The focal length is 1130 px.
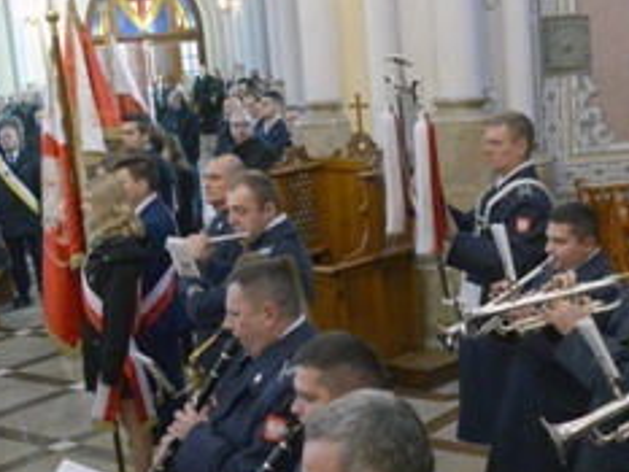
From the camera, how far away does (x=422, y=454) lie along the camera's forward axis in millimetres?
2115

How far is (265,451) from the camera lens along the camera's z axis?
129 inches

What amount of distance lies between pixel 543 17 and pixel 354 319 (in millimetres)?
3062

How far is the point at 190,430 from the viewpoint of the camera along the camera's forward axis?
11.8 ft

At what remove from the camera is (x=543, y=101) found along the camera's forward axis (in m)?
9.24

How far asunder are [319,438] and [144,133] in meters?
7.27

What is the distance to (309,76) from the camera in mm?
10232

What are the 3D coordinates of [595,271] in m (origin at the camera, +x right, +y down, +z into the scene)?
(1.13, 0.14, 4.43)

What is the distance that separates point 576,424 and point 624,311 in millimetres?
962

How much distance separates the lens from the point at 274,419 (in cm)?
322

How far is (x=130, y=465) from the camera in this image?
7.16 metres

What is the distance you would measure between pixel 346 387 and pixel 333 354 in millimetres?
92

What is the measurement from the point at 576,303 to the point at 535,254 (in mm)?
1461

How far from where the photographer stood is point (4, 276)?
11.6 metres

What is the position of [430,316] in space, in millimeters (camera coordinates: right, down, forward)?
(891, 620, 8526)

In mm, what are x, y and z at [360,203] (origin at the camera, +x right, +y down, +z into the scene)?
(366, -242, 8746)

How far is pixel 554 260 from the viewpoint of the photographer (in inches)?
177
